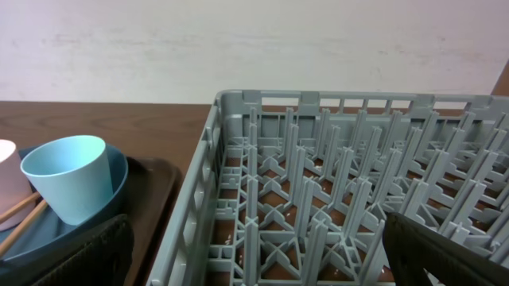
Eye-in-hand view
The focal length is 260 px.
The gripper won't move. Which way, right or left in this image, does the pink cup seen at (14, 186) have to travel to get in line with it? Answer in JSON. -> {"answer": "right"}
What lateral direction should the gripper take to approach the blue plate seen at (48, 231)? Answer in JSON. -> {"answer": "left"}
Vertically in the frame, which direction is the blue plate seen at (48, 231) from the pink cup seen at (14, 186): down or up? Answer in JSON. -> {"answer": "down"}
